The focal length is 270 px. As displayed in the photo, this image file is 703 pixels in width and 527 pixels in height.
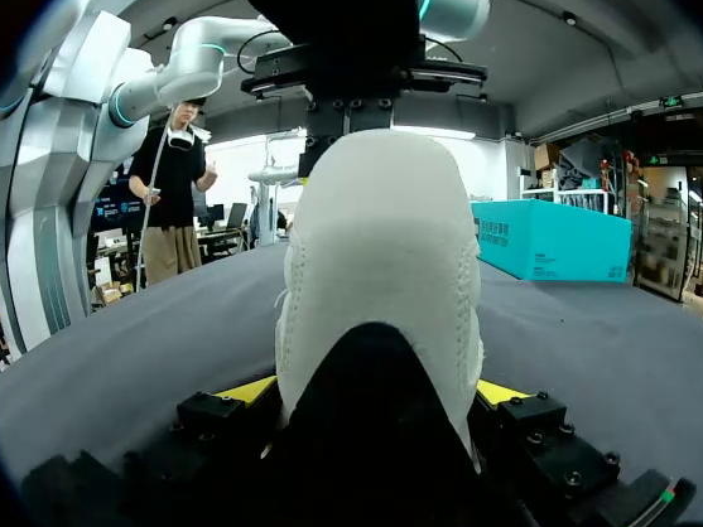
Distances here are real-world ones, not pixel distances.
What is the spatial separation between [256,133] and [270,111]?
528 mm

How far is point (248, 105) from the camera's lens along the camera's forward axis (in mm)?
4618

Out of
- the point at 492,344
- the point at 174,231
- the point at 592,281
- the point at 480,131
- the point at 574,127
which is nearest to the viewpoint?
the point at 492,344

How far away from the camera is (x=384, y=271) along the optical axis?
7.5 centimetres

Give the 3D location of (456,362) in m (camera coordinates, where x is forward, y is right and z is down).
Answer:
(0.073, 0.032, 0.030)

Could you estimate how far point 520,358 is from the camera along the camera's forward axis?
0.516 ft

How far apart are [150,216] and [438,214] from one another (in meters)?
1.544

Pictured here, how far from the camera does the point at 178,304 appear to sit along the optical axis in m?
0.291

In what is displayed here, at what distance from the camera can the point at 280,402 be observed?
93 mm

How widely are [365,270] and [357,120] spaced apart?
0.293ft

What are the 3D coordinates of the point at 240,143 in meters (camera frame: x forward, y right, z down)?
(4.865, -2.371, -2.568)

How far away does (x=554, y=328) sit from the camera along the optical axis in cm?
19.7

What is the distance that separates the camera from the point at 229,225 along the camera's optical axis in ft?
7.207

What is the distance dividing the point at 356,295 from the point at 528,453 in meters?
0.067

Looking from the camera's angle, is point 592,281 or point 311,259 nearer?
point 311,259

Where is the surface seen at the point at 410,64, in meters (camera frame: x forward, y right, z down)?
(0.105, 0.027, -0.102)

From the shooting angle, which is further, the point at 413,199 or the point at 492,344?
the point at 492,344

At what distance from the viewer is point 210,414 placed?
62 mm

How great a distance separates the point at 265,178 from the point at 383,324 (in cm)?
204.8

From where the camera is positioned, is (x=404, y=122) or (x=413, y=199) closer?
(x=413, y=199)

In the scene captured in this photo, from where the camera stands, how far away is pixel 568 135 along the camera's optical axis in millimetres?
3024

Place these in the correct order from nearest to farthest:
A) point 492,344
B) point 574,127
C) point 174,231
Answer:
point 492,344 → point 174,231 → point 574,127

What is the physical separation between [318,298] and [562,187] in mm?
4358
